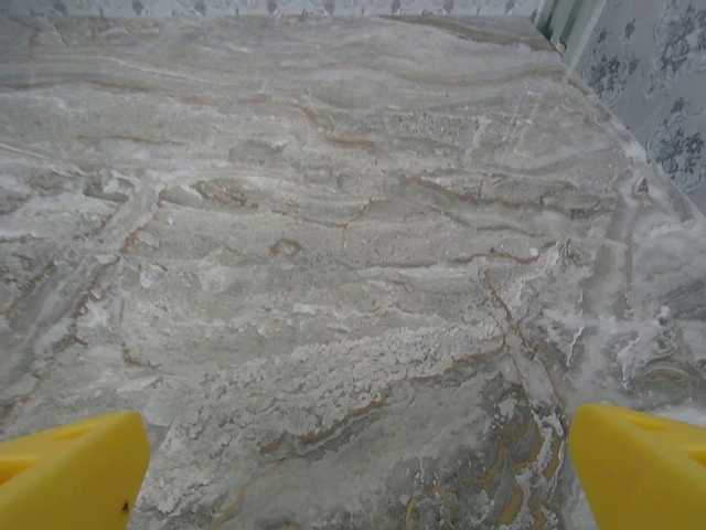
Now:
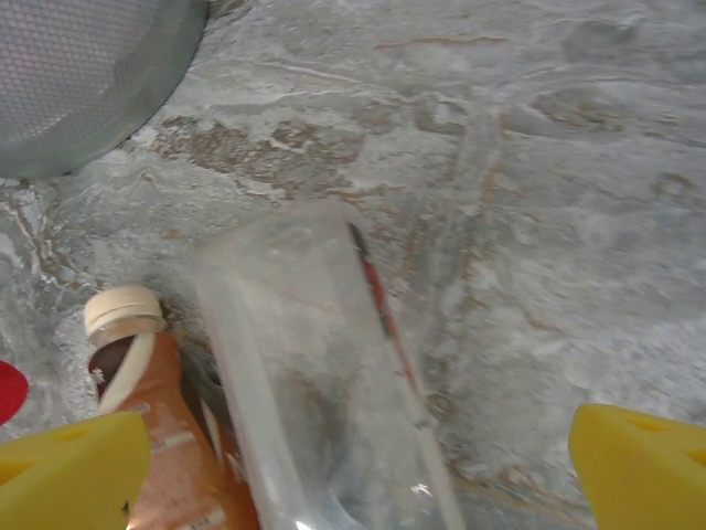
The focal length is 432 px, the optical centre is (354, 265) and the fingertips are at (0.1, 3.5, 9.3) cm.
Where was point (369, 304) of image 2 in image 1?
out of view
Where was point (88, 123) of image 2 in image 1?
out of view
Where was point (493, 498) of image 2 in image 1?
out of view
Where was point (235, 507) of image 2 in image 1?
out of view
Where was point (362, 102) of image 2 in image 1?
[42, 171]
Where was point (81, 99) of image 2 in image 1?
out of view
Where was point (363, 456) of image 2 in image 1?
out of view
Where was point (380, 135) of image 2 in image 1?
[45, 196]
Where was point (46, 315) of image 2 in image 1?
out of view
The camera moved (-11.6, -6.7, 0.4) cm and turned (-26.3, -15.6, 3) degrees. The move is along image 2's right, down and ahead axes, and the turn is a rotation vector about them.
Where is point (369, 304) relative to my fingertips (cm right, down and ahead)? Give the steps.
In image 1: out of view, so can't triangulate
Estimated depth ~ 19.9 cm
Right of the camera = (x - centre x) * depth / focal length = (369 - 354) * 19.9 / 432 = 0.7 cm
Down from the camera = (y - centre y) * depth / focal length = (304 - 265) * 19.9 / 432 = 1.8 cm
From the fingertips = (right, down, depth) - fingertips = (0.7, 1.8, 19.9) - (0.1, 3.5, 9.3) = (0.6, -1.7, 10.6) cm
Between the fingers? no
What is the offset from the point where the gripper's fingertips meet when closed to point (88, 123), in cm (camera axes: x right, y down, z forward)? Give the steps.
In image 1: out of view, so can't triangulate
Estimated depth ~ 21.3 cm
Right of the camera ~ -13.3 cm
Down from the camera ~ -7.1 cm
From the fingertips = (right, down, depth) - fingertips = (-13.3, -7.1, 21.3) - (0.1, 3.5, 9.3) = (-13.4, -10.6, 12.0) cm
Between the fingers? no
